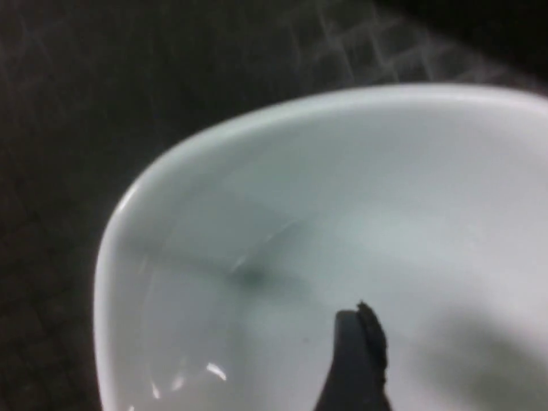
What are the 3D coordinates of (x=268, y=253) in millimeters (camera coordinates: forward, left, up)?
(157, 2, -15)

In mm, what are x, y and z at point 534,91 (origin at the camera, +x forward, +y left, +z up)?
(150, -75, 33)

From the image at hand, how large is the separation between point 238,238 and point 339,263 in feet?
0.109

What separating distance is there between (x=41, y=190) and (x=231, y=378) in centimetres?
8.3

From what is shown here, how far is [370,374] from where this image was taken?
88 mm

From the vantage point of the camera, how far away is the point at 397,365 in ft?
0.533

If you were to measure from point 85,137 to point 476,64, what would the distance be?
11.8 cm

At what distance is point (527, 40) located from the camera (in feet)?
0.487

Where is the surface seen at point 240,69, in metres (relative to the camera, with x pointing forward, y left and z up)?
(0.155, 0.010, 0.040)

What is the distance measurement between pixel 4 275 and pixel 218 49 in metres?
0.099

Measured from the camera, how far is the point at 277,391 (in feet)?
0.535

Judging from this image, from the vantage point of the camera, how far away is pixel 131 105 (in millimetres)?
158

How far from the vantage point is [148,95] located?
0.158 meters

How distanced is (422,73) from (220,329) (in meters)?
0.096

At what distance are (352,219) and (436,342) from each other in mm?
48

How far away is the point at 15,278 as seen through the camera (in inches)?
6.58

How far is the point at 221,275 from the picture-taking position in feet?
0.499

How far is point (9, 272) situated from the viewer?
6.57 inches
